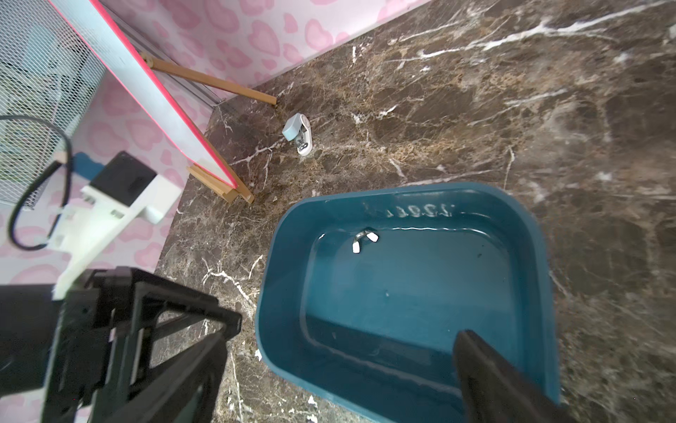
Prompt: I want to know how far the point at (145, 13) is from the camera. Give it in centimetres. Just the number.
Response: 52.3

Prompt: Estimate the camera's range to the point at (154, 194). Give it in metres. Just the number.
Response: 0.178

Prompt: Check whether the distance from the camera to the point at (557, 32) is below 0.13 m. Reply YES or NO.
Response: NO

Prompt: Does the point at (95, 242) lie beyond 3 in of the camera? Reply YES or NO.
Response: YES

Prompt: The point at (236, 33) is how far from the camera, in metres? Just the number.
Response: 0.519

